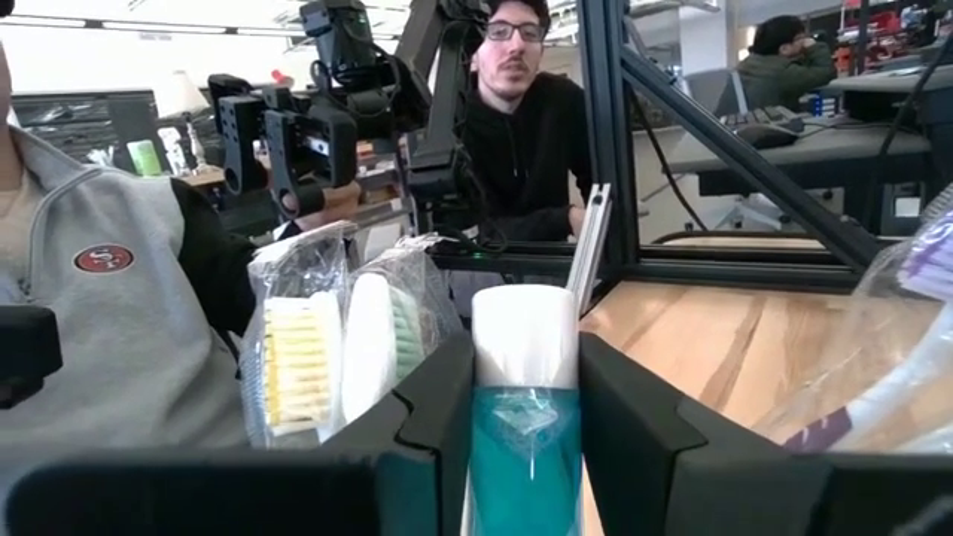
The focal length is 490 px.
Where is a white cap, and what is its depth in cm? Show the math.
Position in the image: (524, 313)
Edge pixels: (474, 336), (578, 336)
Size in pixels = 578 − 474 = 104 px
Physical size ≈ 2.0 cm
Distance = focal length × physical size / size in pixels = 490 × 2.0 / 104 = 9.4 cm
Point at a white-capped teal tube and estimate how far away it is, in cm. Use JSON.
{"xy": [527, 436], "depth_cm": 8.6}
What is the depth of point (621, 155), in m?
0.485
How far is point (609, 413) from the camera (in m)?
0.079
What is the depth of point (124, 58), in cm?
330.2
